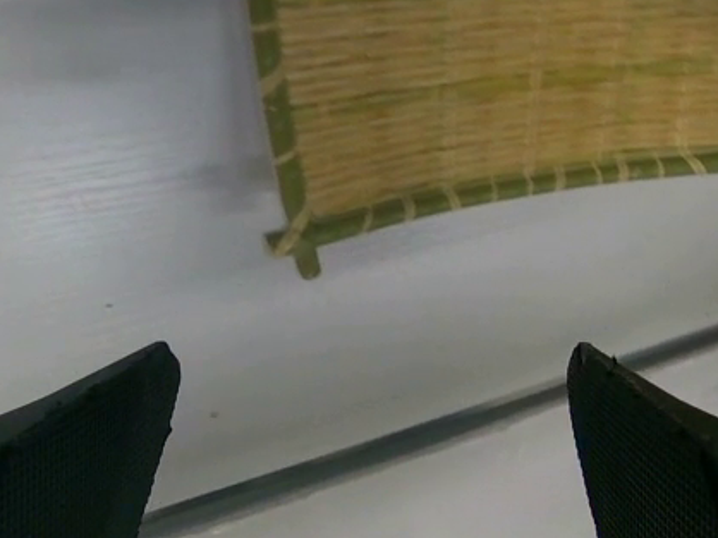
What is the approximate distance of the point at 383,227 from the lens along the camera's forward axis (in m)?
0.236

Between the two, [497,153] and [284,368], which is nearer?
[497,153]

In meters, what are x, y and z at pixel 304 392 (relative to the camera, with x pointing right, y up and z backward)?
(-0.023, -0.052, -0.287)

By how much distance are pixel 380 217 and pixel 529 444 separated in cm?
18.8

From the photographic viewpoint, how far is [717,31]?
0.845 feet

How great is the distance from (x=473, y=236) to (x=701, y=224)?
0.436ft

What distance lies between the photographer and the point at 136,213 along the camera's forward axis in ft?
0.720

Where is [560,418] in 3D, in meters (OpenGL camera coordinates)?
(0.109, -0.080, -0.356)

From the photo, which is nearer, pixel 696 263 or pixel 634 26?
pixel 634 26

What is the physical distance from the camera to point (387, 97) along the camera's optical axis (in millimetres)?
223

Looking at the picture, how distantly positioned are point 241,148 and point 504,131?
0.314 ft

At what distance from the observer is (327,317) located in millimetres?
269

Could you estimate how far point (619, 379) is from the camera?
0.376ft

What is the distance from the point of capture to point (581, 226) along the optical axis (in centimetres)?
29.5

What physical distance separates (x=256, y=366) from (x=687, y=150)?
0.198m

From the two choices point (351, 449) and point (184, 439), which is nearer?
point (184, 439)

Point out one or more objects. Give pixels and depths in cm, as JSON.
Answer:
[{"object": "mat", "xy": [516, 30], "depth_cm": 23.0}]

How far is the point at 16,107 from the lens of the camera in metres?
0.191
